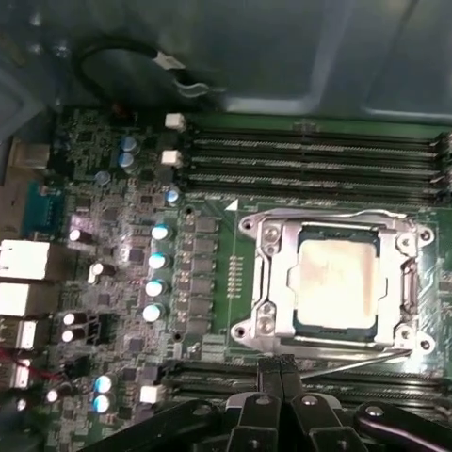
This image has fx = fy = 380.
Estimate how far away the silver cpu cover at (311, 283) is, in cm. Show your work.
Real span ≈ 8.2 cm
Opposite edges: (253, 283), (416, 285)
Apparent span = √((416 - 253)² + (285 - 283)²) = 163 px
Distance = focal length × real span / apparent span = 380 × 8.2 / 163 = 19.1 cm
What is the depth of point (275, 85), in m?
0.187
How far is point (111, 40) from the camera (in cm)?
15.3
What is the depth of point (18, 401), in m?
0.177
